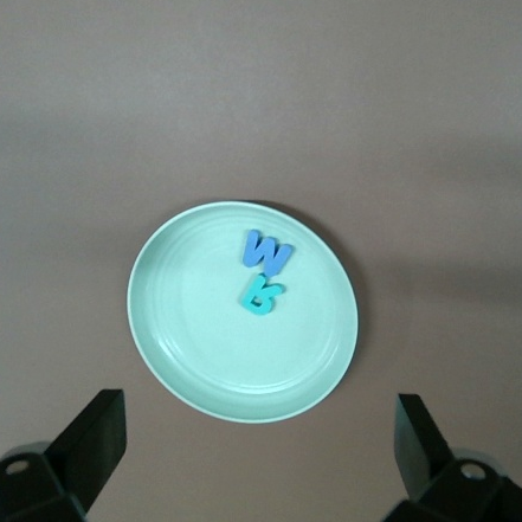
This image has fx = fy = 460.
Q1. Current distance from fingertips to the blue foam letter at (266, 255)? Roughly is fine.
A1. 0.23 metres

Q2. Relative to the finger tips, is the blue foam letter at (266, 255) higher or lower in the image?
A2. higher

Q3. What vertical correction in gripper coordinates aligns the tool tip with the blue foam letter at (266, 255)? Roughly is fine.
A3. up by 0.03 metres

